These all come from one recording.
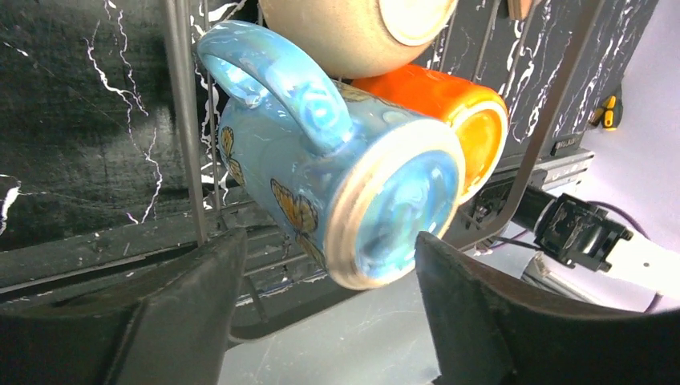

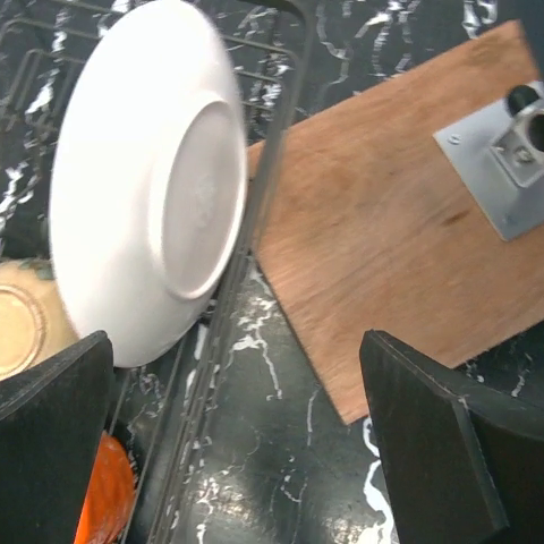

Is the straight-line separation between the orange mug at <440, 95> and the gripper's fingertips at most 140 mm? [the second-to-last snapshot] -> yes
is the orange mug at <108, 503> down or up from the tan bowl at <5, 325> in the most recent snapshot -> down
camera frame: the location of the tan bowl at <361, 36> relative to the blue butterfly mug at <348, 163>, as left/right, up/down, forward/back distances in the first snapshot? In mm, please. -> right: 9, up: 66 and forward: 43
